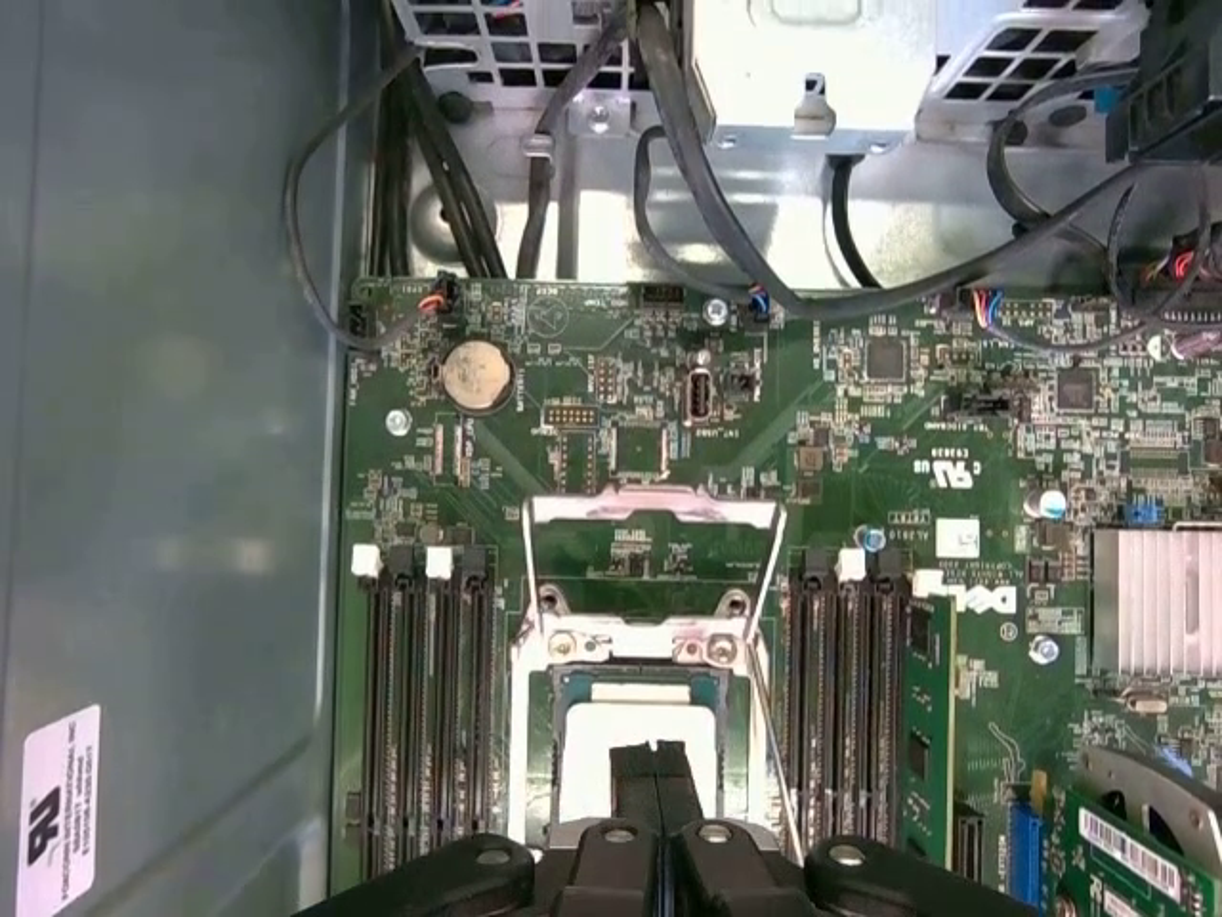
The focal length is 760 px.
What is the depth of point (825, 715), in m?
0.221
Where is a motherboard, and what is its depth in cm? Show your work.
Location: (608, 486)
Opposite edges: (338, 582), (1208, 609)
Size in pixels = √((1208 - 338)² + (609 - 582)²) = 870 px
Real size ≈ 25.5 cm
Depth = focal length · real size / size in pixels = 760 · 25.5 / 870 = 22.3 cm
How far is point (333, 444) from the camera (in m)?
0.221
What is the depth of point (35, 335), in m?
0.104
